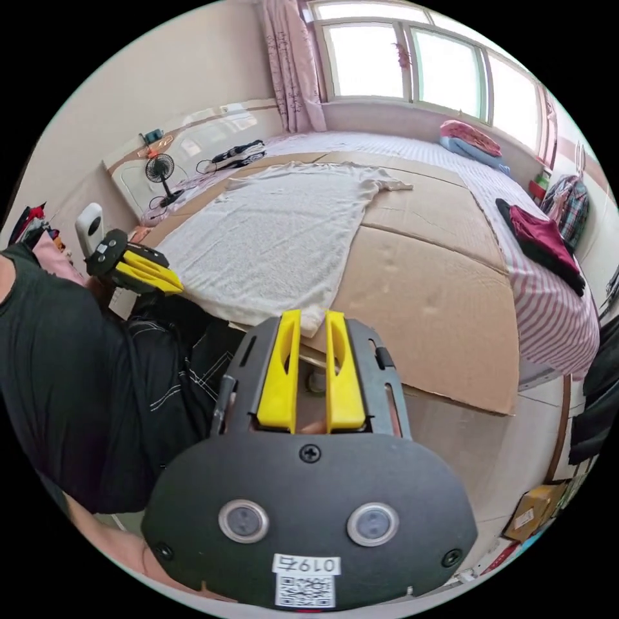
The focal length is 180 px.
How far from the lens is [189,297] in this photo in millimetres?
318

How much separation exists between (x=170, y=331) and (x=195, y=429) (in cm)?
23.7

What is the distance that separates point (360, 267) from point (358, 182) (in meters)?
0.38

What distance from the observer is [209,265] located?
34.2 centimetres

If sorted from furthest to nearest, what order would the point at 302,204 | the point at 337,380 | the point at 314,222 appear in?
1. the point at 302,204
2. the point at 314,222
3. the point at 337,380

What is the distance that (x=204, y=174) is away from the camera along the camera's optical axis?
1003mm

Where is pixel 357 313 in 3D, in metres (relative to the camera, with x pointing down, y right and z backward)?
(-0.002, 0.062, -0.236)

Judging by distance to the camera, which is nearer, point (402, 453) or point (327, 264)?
point (402, 453)

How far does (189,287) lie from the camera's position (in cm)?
32.2

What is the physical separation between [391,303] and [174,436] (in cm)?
38.0

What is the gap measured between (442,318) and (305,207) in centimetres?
37.5

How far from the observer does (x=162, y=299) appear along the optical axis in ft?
1.30

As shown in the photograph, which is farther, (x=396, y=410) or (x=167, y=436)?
(x=167, y=436)

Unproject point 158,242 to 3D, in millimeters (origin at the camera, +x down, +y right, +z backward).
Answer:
(-262, -551, -486)

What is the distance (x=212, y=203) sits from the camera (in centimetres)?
53.8

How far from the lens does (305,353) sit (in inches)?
8.82

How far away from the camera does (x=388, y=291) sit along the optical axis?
0.811 feet

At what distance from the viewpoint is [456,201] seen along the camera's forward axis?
1.246 feet

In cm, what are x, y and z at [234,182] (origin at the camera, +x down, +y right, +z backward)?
(-53.1, -30.8, -58.1)

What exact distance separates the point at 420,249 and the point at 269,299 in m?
0.28

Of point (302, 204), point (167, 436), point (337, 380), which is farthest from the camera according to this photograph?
point (302, 204)

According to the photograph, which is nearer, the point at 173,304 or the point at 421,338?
the point at 421,338

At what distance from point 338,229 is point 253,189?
1.433 ft
